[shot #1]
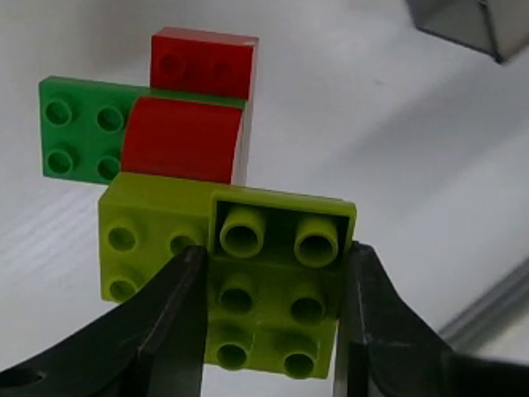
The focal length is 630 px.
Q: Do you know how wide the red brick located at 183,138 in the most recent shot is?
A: 30 millimetres.
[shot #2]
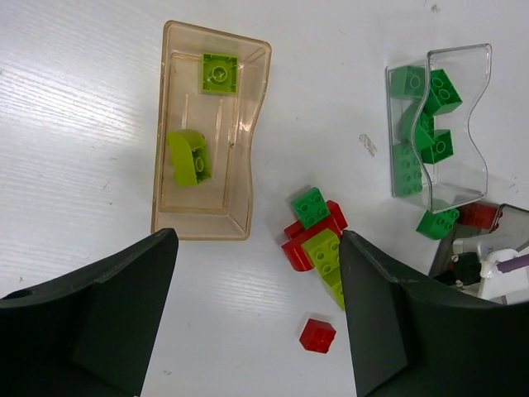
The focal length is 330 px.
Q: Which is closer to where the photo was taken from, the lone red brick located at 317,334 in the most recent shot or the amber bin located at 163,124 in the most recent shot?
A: The amber bin.
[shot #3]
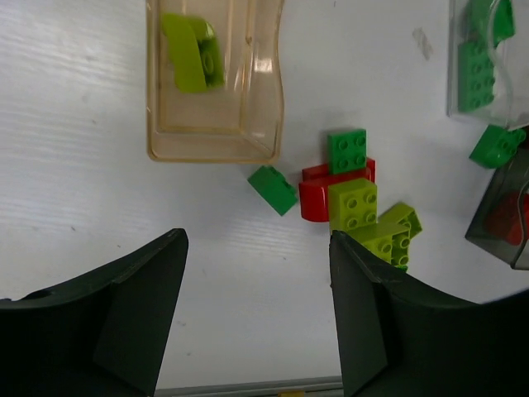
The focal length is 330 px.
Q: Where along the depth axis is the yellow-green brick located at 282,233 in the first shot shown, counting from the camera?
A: 139 millimetres.
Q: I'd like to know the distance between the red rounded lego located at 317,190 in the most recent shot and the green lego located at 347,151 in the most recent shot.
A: 44 millimetres.
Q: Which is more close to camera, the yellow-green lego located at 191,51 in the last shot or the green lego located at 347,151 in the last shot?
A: The yellow-green lego.
